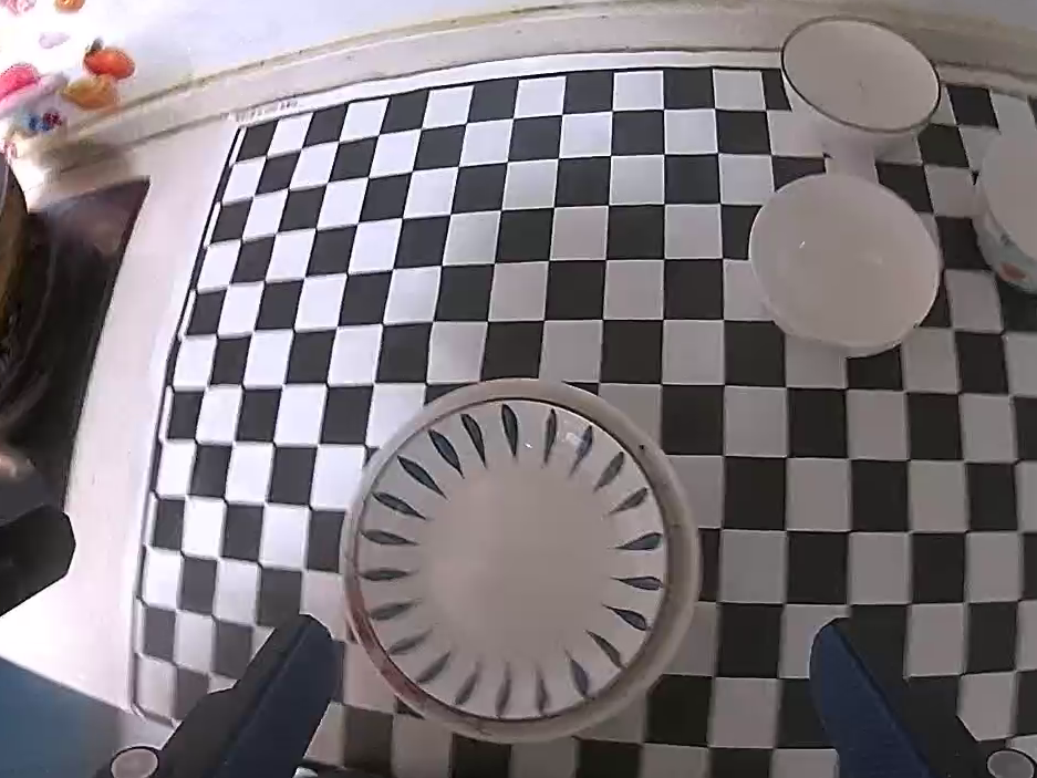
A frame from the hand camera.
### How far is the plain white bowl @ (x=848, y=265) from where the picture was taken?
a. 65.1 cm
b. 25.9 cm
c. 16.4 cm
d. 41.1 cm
d. 41.1 cm

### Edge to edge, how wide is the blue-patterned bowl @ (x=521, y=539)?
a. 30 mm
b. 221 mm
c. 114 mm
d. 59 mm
b. 221 mm

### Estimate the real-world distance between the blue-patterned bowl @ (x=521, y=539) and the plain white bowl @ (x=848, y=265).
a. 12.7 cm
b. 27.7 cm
b. 27.7 cm

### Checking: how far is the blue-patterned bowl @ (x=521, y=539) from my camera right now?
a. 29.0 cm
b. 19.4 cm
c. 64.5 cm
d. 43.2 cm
d. 43.2 cm

